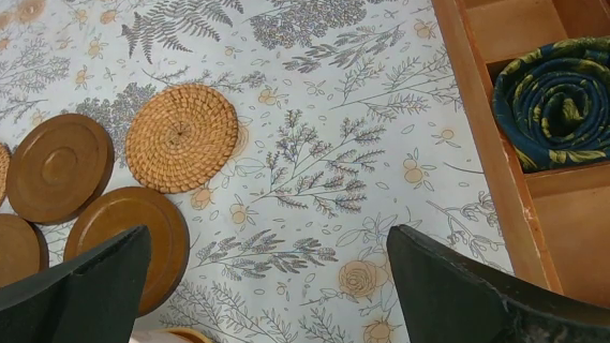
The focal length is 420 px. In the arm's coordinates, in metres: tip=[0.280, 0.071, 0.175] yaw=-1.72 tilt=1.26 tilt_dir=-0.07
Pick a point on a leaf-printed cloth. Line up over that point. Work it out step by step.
Leaf-printed cloth: pixel (551, 93)
Going straight down, the gripper lands at: (330, 294)
Error right in the image ≈ 0.157 m
Error up in the image ≈ 0.117 m
Image right, in the arm's axes = (cos(yaw), sin(yaw)) = (cos(-1.72), sin(-1.72)) = (-0.149, -0.989)
Image up, in the arm's axes = (-sin(yaw), cos(yaw)) = (0.989, -0.149)
Move = error right × image right + error up × image up = 0.157 × (-0.149, -0.989) + 0.117 × (0.989, -0.149) = (0.092, -0.173) m
Goal = tip + move = (0.280, 0.071) + (0.092, -0.173) = (0.372, -0.102) m
Length of the move = √(0.092² + (-0.173)²) = 0.196 m
Lined up already (within 0.02 m)? 0.196 ≥ 0.02, so no
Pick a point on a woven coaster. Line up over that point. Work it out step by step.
Woven coaster: pixel (182, 135)
Going straight down, the gripper lands at: (330, 294)
Error right in the image ≈ -0.121 m
Error up in the image ≈ 0.141 m
Image right, in the arm's axes = (cos(yaw), sin(yaw)) = (cos(-1.72), sin(-1.72)) = (-0.149, -0.989)
Image up, in the arm's axes = (-sin(yaw), cos(yaw)) = (0.989, -0.149)
Move = error right × image right + error up × image up = -0.121 × (-0.149, -0.989) + 0.141 × (0.989, -0.149) = (0.157, 0.099) m
Goal = tip + move = (0.280, 0.071) + (0.157, 0.099) = (0.437, 0.170) m
Length of the move = √(0.157² + 0.099²) = 0.186 m
Lined up already (within 0.02 m)? 0.186 ≥ 0.02, so no
